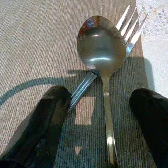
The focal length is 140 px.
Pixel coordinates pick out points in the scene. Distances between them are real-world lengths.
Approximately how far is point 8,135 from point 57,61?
0.069m

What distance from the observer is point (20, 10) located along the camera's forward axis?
166mm

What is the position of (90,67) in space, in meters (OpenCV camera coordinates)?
(0.005, -0.013, 0.114)

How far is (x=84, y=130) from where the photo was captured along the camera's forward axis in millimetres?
98

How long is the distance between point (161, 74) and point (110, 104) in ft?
0.177

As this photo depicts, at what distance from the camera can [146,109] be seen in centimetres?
8.1

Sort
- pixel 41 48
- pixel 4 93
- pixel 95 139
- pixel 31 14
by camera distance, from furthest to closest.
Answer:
1. pixel 31 14
2. pixel 41 48
3. pixel 4 93
4. pixel 95 139

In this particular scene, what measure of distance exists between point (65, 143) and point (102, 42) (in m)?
0.080

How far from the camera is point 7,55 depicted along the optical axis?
0.440 ft

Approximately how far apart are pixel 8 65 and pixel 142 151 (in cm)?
12.7

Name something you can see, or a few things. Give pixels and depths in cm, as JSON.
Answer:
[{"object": "fork", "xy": [130, 33], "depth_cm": 13.9}, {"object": "steel spoon", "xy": [101, 48], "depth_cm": 11.2}]

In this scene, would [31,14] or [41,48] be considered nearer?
[41,48]

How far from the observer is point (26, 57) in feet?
0.432

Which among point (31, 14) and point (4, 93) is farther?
point (31, 14)

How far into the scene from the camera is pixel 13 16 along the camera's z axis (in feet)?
0.531

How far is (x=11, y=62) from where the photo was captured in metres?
0.130

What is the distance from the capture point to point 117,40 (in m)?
0.118

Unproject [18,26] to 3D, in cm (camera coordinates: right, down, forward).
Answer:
(-7.1, -6.2, 15.3)
